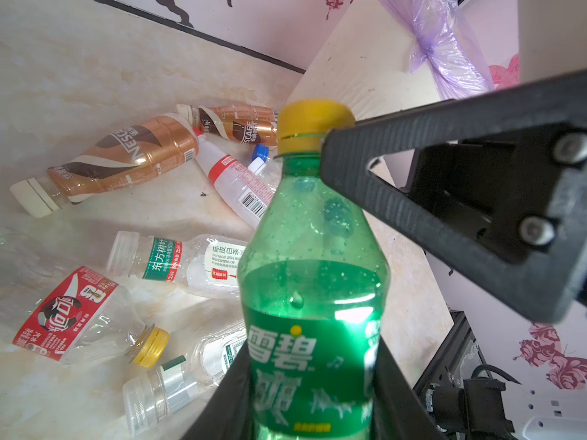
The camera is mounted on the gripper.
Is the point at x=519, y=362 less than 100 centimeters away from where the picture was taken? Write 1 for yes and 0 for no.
1
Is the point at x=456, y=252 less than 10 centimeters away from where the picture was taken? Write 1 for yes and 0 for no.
1
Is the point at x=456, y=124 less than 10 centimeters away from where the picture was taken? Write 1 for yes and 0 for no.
1
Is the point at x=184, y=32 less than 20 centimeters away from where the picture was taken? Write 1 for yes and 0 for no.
0
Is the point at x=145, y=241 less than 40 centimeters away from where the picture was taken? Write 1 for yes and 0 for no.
1
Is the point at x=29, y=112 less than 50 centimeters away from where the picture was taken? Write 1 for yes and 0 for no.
1
